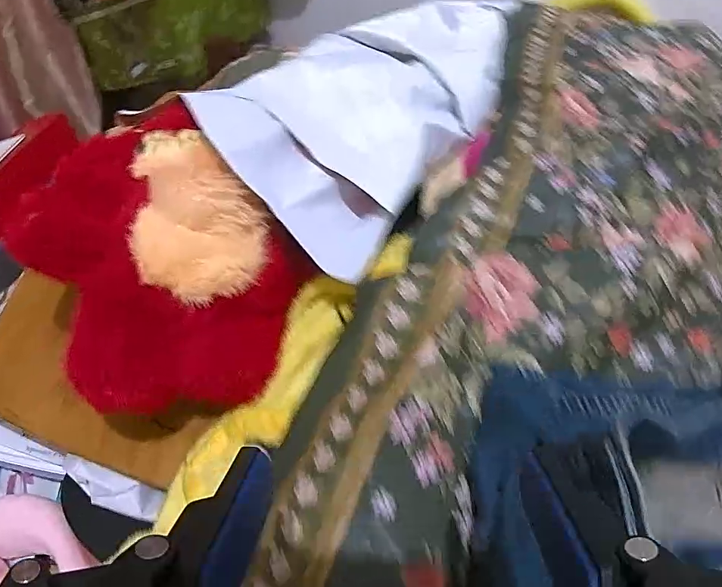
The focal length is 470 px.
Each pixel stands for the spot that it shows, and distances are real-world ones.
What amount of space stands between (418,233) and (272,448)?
0.574 ft

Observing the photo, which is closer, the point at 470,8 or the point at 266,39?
the point at 470,8

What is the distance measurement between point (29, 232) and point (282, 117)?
0.735 ft

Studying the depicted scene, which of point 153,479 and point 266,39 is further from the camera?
point 266,39

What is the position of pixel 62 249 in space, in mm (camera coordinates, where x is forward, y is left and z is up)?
(293, 221, 37)

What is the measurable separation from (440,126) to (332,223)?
6.02 inches

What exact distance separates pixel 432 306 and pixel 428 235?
0.078 meters

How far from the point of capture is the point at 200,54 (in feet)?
3.549

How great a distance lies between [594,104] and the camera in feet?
1.249

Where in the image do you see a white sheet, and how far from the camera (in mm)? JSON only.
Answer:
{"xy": [347, 152], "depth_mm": 362}

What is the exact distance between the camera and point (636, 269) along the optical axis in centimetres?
27.4

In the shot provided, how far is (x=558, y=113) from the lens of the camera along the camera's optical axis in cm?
37.7

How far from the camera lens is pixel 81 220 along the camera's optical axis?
0.299m

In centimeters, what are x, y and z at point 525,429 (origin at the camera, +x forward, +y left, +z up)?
(20.5, -7.8, -6.4)

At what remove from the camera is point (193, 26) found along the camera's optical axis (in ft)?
3.365

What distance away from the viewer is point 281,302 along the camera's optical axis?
0.333 meters

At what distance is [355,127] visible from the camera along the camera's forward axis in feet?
1.238

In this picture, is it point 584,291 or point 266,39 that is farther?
point 266,39

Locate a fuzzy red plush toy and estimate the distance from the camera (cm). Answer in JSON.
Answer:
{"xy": [153, 297], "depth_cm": 29.1}
